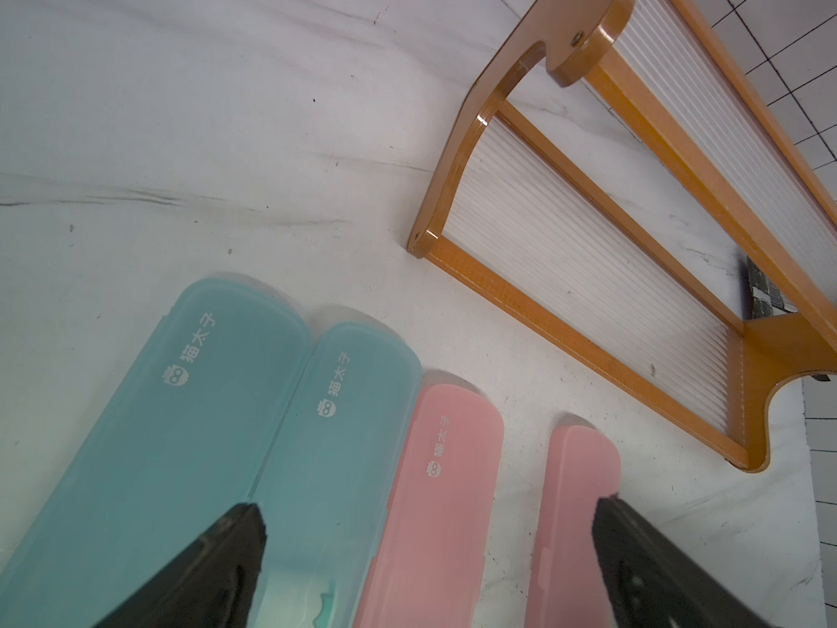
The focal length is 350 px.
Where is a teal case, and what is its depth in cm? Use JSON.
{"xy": [322, 493], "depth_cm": 19.8}
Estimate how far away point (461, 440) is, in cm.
24.5
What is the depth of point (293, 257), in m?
0.232
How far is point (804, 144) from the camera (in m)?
0.472
